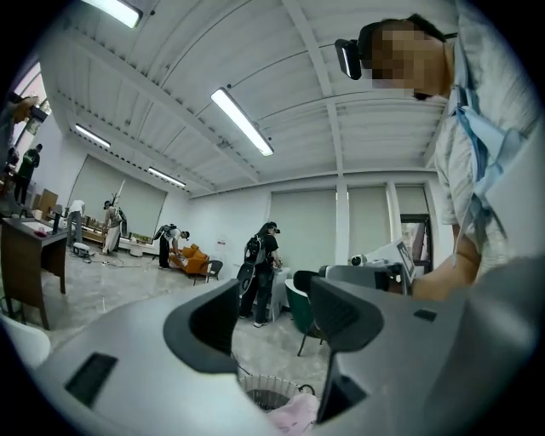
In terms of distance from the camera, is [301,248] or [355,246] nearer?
[355,246]

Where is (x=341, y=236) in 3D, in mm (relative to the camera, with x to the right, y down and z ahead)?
(1292, 382, 2264)

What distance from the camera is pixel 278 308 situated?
191.6 centimetres

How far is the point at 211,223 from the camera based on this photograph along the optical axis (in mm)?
3884

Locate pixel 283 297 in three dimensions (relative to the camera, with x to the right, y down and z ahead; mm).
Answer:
(183, 1485, 2107)

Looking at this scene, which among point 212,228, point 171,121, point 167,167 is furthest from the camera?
point 212,228

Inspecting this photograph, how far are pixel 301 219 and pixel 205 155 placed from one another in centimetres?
264.1

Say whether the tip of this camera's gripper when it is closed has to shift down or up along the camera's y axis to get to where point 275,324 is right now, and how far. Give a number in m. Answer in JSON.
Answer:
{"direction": "down", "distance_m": 1.543}

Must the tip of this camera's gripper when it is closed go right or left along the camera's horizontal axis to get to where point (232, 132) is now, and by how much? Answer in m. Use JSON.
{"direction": "left", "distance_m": 0.706}

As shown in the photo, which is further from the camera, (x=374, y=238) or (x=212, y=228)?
(x=212, y=228)

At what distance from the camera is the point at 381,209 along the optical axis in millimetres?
2083

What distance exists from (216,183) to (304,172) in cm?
285.5

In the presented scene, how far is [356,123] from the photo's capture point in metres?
1.425

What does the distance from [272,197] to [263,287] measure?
2.156 meters

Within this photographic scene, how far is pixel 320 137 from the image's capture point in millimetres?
1824

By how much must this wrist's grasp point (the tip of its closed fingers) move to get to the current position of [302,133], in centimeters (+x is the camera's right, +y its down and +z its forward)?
(46.6, -138.6, 171.0)

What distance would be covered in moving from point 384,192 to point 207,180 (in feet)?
15.595

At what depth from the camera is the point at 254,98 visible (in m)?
1.327

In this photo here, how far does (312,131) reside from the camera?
1.749m

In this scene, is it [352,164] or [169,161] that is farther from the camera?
[169,161]

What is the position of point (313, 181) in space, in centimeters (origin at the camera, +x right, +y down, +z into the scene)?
(91.8, -78.1, 277.4)

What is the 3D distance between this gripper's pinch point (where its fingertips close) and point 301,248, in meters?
2.638

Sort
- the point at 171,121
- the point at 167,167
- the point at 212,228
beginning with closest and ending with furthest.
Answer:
1. the point at 171,121
2. the point at 167,167
3. the point at 212,228

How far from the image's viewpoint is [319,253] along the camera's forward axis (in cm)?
241.6

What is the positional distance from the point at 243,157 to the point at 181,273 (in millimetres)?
3428

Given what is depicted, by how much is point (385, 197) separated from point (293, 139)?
2137mm

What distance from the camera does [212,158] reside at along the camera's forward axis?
8.913 feet
